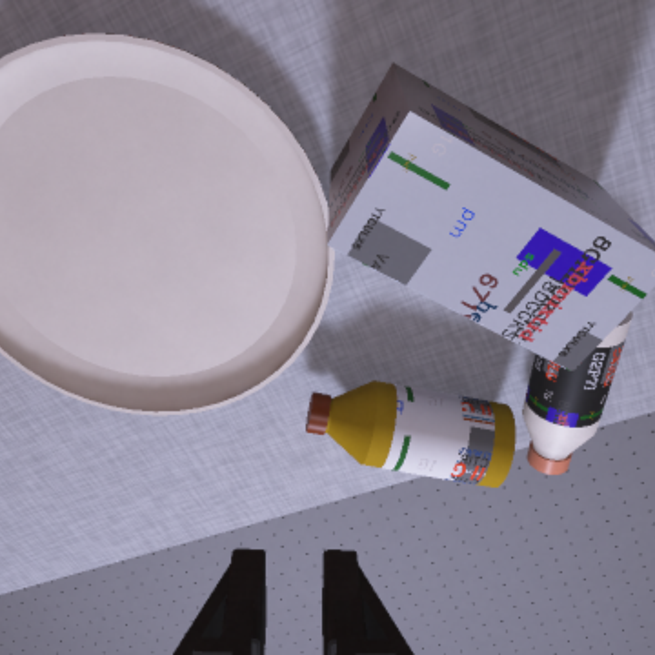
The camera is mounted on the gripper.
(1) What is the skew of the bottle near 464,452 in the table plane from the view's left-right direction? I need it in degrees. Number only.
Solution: 11
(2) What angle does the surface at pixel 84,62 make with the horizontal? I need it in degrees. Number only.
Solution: 20
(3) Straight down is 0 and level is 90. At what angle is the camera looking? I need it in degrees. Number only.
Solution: 32
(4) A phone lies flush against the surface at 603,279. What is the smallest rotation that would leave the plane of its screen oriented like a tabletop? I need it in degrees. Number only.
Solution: 0
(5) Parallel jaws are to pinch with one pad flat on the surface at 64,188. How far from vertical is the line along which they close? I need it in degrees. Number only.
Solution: 0
